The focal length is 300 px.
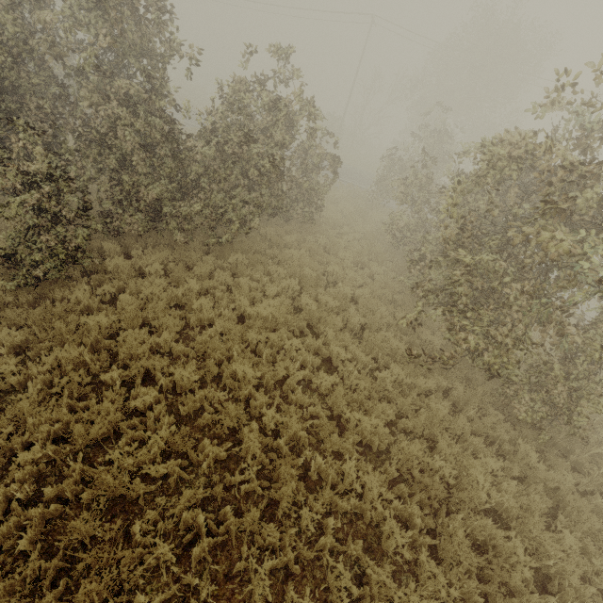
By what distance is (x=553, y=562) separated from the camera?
4.81 metres

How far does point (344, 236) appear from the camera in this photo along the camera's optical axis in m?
13.5

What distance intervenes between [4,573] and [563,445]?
9.78 m

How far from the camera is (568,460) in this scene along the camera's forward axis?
6883 millimetres

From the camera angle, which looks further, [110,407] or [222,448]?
[222,448]

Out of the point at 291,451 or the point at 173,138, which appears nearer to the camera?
the point at 291,451

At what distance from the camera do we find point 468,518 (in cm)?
505

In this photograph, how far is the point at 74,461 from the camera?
4.49 meters

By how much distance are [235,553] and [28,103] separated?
34.2 feet

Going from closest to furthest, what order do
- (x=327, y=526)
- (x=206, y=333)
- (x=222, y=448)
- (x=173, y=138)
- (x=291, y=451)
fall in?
(x=327, y=526) < (x=222, y=448) < (x=291, y=451) < (x=206, y=333) < (x=173, y=138)

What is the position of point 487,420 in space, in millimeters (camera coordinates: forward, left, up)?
(6586, -4065, -2604)

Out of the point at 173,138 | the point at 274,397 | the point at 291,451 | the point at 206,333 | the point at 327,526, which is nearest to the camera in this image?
the point at 327,526

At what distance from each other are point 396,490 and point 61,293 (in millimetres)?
7834

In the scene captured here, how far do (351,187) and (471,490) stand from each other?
827 inches

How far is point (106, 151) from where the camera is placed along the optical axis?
309 inches

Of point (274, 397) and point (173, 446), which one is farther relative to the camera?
point (274, 397)

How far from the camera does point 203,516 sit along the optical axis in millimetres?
4062

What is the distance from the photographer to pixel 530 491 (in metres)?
5.72

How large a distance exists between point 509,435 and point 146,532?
722 centimetres

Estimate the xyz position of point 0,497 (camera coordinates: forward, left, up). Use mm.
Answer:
(3775, 3769, -2448)

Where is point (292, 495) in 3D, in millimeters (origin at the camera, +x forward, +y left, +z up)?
(4410, 131, -2832)

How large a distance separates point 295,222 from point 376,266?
3963mm

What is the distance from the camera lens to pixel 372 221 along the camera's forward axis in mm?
16328
